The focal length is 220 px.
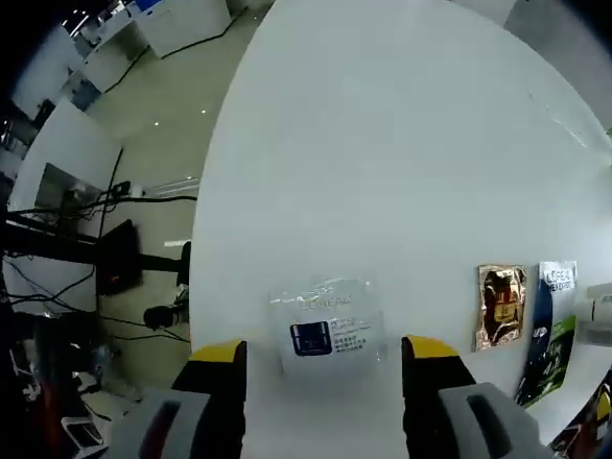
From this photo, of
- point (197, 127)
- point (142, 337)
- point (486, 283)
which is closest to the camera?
point (486, 283)

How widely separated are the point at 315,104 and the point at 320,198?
0.085m

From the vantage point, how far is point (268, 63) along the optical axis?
18.1 cm

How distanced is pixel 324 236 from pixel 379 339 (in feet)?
0.239

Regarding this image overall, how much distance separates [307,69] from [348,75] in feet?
0.131

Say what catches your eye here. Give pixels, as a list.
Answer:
- flat clear sachet [325, 329]

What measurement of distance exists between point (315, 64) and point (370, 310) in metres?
0.222

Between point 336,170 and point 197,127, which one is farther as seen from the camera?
point 197,127

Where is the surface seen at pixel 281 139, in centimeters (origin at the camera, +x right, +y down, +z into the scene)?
(-1.9, -6.7, 15.4)

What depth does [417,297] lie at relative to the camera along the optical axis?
12.0 centimetres

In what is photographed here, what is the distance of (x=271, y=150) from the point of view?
15.2cm

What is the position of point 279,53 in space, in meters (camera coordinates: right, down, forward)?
(-0.033, -0.194, 0.185)

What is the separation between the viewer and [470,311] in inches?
4.45

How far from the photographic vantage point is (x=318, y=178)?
14.3 centimetres

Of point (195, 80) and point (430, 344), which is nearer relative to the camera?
point (430, 344)

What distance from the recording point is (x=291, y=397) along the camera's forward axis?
0.112 meters

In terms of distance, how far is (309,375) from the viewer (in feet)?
0.378

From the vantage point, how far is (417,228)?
0.427ft
